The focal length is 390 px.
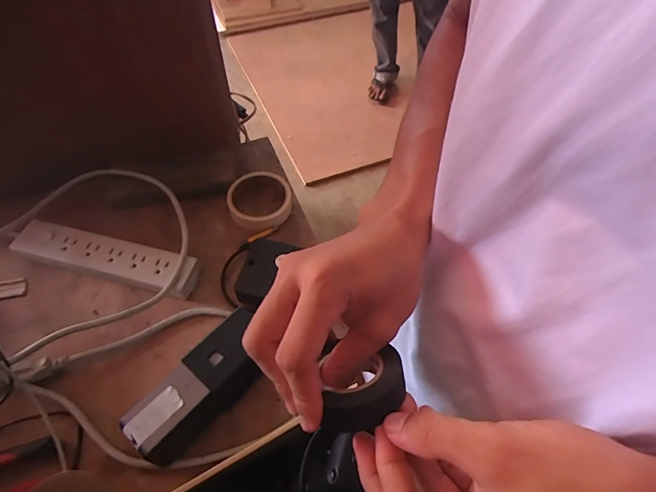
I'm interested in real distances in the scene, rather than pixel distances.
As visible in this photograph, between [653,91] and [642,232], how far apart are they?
0.195 ft

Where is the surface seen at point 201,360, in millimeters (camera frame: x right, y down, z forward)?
(-127, 116, 397)

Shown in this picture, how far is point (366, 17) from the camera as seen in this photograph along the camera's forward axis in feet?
8.080

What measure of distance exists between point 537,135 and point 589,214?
0.045 meters

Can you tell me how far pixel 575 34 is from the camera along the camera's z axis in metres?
0.162

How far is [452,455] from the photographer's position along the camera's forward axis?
189mm

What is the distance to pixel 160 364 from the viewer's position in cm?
45.1

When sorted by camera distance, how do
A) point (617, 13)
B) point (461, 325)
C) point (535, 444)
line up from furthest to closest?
point (461, 325) → point (535, 444) → point (617, 13)

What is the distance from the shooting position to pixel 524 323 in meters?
0.226

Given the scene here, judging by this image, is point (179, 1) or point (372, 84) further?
point (372, 84)

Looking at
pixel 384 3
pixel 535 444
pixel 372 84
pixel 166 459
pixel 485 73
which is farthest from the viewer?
pixel 372 84

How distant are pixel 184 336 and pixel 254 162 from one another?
28.5 centimetres

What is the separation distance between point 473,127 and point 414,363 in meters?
0.176

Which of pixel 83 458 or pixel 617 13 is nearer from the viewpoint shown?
pixel 617 13

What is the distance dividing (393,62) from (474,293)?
2.029 metres

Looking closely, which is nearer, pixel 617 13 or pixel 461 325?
pixel 617 13

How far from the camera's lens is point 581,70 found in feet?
0.532

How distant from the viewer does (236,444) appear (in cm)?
40.3

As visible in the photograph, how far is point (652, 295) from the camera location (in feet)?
0.577

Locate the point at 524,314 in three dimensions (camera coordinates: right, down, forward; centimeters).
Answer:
(11.2, 3.9, 22.4)

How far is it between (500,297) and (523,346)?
0.102ft

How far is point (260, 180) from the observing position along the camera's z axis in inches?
22.89

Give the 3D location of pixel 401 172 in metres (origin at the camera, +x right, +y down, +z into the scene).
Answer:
(0.057, -0.057, 0.305)
